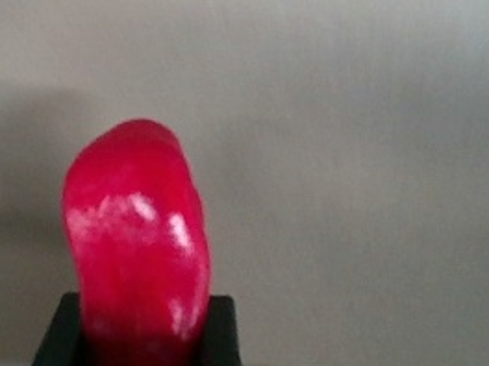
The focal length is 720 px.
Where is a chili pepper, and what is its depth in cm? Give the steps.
Position in the image: (134, 263)
Opposite edges: (81, 327), (202, 322)
Apparent size = sqrt((202 - 81)**2 + (327 - 322)**2) = 121 px
Real size ~ 2.3 cm
Depth = focal length * real size / apparent size = 720 * 2.3 / 121 = 13.7 cm
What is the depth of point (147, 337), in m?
0.131
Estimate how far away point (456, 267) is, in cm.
21.2
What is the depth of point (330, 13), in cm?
19.1
